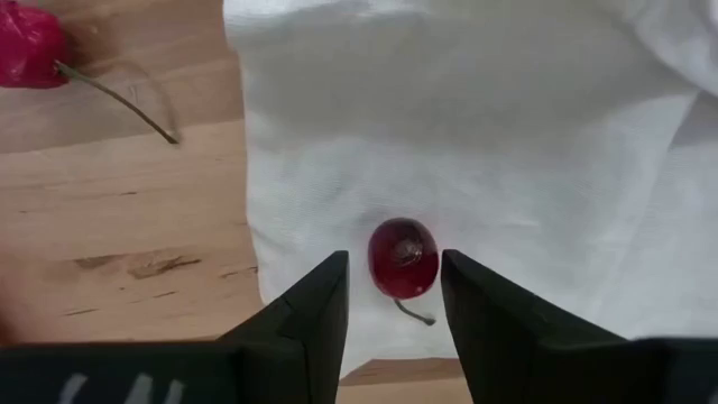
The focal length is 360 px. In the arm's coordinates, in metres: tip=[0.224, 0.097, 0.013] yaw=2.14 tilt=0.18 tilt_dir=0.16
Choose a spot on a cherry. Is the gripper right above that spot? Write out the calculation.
Cherry: pixel (402, 246)
Spot straight below the gripper: (401, 258)
Gap right in the image ≈ 0.001 m
Gap up in the image ≈ 0.003 m
Image right, in the arm's axes = (cos(yaw), sin(yaw)) = (cos(2.14), sin(2.14)) = (-0.539, 0.842)
Image up, in the arm's axes = (-sin(yaw), cos(yaw)) = (-0.842, -0.539)
Move = gap right * image right + gap up * image up = 0.001 * (-0.539, 0.842) + 0.003 * (-0.842, -0.539) = (-0.003, -0.001) m
New position = tip + move = (0.224, 0.097) + (-0.003, -0.001) = (0.221, 0.096) m
Length of the move = sqrt((-0.003)^2 + (-0.001)^2) = 0.003 m
Lined up (within 0.02 m)? 0.003 < 0.02, so yes
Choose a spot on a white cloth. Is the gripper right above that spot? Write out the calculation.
White cloth: pixel (477, 117)
Spot straight below the gripper: (401, 258)
Gap right in the image ≈ 0.019 m
Gap up in the image ≈ 0.041 m
Image right, in the arm's axes = (cos(yaw), sin(yaw)) = (cos(2.14), sin(2.14)) = (-0.539, 0.842)
Image up, in the arm's axes = (-sin(yaw), cos(yaw)) = (-0.842, -0.539)
Move = gap right * image right + gap up * image up = 0.019 * (-0.539, 0.842) + 0.041 * (-0.842, -0.539) = (-0.045, -0.006) m
New position = tip + move = (0.224, 0.097) + (-0.045, -0.006) = (0.179, 0.091) m
Length of the move = sqrt((-0.045)^2 + (-0.006)^2) = 0.045 m
Lined up (within 0.02 m)? 0.045 >= 0.02, so no
